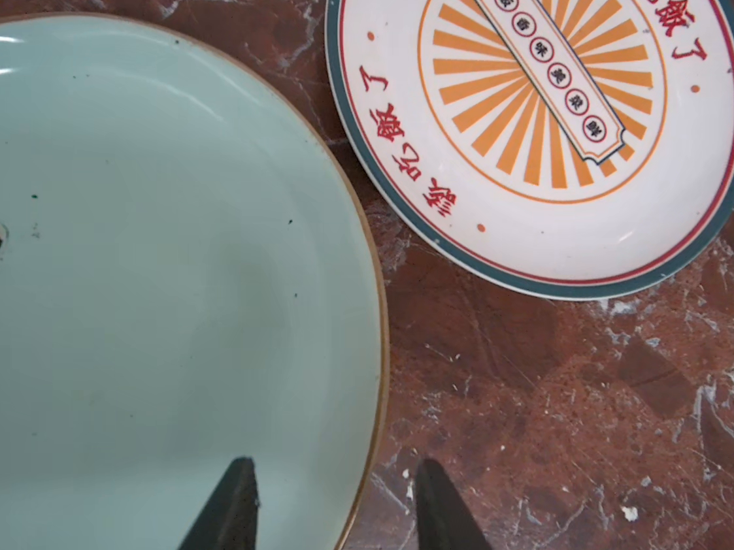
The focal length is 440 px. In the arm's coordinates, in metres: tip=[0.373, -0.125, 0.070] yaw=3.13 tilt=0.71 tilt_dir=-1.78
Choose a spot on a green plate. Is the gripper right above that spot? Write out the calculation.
Green plate: pixel (125, 254)
Spot straight below the gripper: (320, 444)
Gap right in the image ≈ -0.064 m
Gap up in the image ≈ 0.054 m
Image right, in the arm's axes = (cos(yaw), sin(yaw)) = (cos(3.13), sin(3.13)) = (-1.000, 0.012)
Image up, in the arm's axes = (-sin(yaw), cos(yaw)) = (-0.012, -1.000)
Move = gap right * image right + gap up * image up = -0.064 * (-1.000, 0.012) + 0.054 * (-0.012, -1.000) = (0.063, -0.055) m
Target = tip + move = (0.373, -0.125) + (0.063, -0.055) = (0.436, -0.180) m
Length of the move = sqrt(0.063^2 + (-0.055)^2) = 0.084 m
Lined up (within 0.02 m)? 0.084 >= 0.02, so no
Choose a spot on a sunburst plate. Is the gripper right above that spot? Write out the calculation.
Sunburst plate: pixel (538, 72)
Spot straight below the gripper: (320, 444)
Gap right in the image ≈ 0.091 m
Gap up in the image ≈ 0.132 m
Image right, in the arm's axes = (cos(yaw), sin(yaw)) = (cos(3.13), sin(3.13)) = (-1.000, 0.012)
Image up, in the arm's axes = (-sin(yaw), cos(yaw)) = (-0.012, -1.000)
Move = gap right * image right + gap up * image up = 0.091 * (-1.000, 0.012) + 0.132 * (-0.012, -1.000) = (-0.093, -0.131) m
Target = tip + move = (0.373, -0.125) + (-0.093, -0.131) = (0.280, -0.256) m
Length of the move = sqrt((-0.093)^2 + (-0.131)^2) = 0.161 m
Lined up (within 0.02 m)? 0.161 >= 0.02, so no
